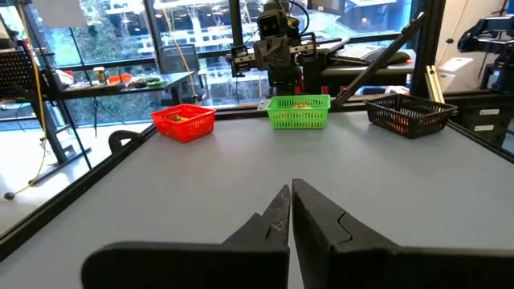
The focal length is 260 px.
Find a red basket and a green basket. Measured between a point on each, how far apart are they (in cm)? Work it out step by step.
Red basket: pixel (189, 129), depth ≈ 62.3 cm
Green basket: pixel (287, 117), depth ≈ 62.8 cm
Difference across the image ≈ 23.7 cm
Depth difference = 62.8 − 62.3 = 0.5 cm
Distance = √(difference across the image² + depth difference²) = √(23.7² + 0.5²) = 23.7 cm
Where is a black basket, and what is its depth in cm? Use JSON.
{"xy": [423, 116], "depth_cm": 50.3}
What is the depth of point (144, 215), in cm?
38.1
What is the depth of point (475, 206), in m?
0.334
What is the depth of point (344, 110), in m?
0.725
